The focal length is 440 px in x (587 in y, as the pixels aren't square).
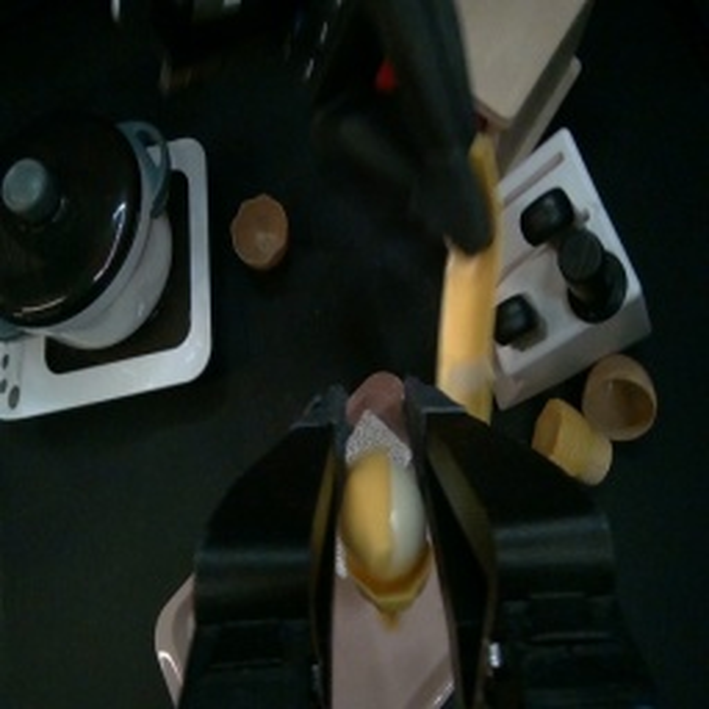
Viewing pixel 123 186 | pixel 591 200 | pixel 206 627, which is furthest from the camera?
pixel 123 186

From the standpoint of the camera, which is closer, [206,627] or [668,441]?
[206,627]

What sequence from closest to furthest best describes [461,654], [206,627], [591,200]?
[206,627] < [461,654] < [591,200]

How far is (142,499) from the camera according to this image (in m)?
0.311

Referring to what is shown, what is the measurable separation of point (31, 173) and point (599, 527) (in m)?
0.304

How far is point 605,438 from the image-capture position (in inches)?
10.35

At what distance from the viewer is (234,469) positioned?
31.0 cm

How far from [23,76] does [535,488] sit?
0.520 m

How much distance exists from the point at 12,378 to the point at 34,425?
0.032 metres

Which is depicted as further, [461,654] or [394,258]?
[394,258]

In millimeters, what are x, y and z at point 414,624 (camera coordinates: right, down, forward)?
(36, 130, 275)

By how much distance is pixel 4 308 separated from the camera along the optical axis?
255 millimetres

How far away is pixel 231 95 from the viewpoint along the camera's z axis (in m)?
0.378

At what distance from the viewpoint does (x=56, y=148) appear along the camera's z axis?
267mm

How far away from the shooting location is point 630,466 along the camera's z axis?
28.3 cm

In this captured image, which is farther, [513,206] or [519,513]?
[513,206]

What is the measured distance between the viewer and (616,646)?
0.067 meters

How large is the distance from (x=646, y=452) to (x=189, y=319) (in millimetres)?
317

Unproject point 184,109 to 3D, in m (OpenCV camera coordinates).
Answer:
(-0.151, -0.160, 0.379)

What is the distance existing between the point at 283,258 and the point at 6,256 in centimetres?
17.3

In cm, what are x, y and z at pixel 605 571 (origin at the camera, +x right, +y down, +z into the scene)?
(4.1, 2.7, 7.1)

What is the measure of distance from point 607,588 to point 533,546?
0.014 metres

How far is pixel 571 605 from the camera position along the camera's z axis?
0.071 meters
